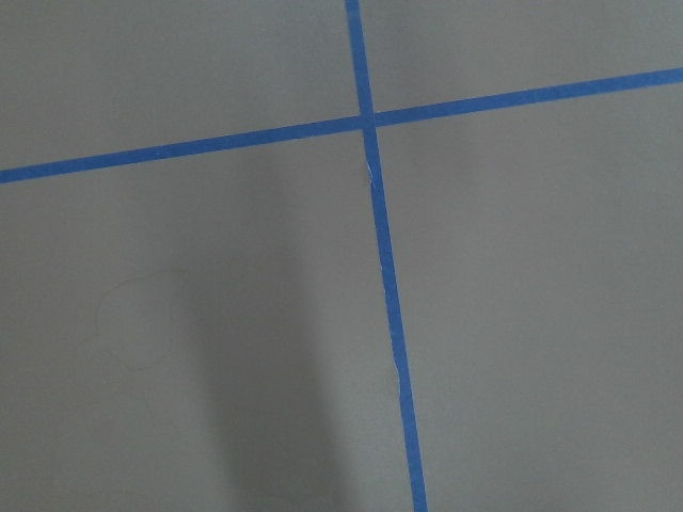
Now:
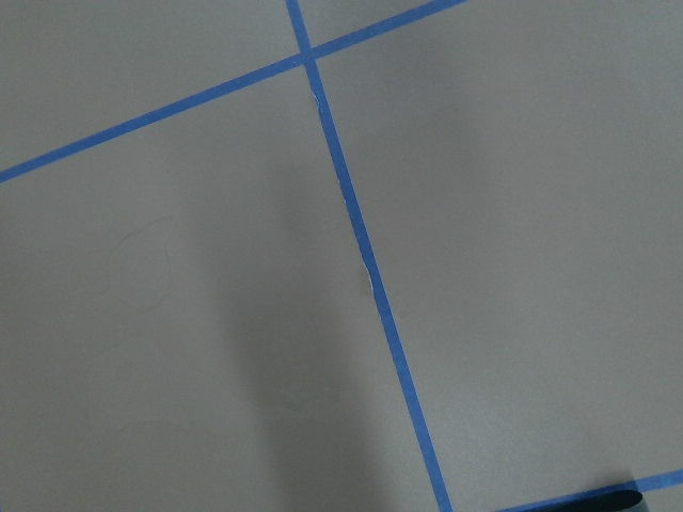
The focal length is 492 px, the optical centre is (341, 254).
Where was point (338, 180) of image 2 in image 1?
[380, 267]
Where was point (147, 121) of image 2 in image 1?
[167, 155]
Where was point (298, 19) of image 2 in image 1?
[364, 76]
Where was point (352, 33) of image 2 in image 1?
[423, 106]
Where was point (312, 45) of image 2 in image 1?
[375, 110]
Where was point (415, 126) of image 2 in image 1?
[475, 224]
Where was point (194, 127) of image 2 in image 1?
[223, 174]
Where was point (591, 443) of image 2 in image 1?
out of view
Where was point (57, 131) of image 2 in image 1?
[51, 144]
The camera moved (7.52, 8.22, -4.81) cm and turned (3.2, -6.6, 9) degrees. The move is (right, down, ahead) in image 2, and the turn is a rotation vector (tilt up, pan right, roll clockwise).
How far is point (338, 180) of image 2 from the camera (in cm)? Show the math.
Same point in image 1: (380, 267)
Lens distortion: small
Corrected for the turn = (380, 267) rotated by (-3.2, 6.6, -9) degrees = (442, 284)
Disparity in x = 442 - 338 = 104 px
Pixels from centre = 442 - 341 = 101 px
Depth = (focal length * move right - pixels from centre * move ahead) / disparity = (492 * 7.52 - 101 * (-4.81)) / 104 = (3699.84 - (-485.81)) / 104 = 4185.65 / 104 = 40.2 cm
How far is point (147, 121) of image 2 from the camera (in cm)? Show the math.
Same point in image 1: (167, 155)
Lens distortion: small
Corrected for the turn = (167, 155) rotated by (-3.2, 6.6, -9) degrees = (219, 209)
Disparity in y = 209 - 121 = 88 px
Pixels from centre = 209 - 254 = -45 px
Depth = (focal length * move down - pixels from centre * move ahead) / disparity = (492 * 8.22 - (-45) * (-4.81)) / 88 = (4044.24 - 216.45) / 88 = 3827.79 / 88 = 43.5 cm
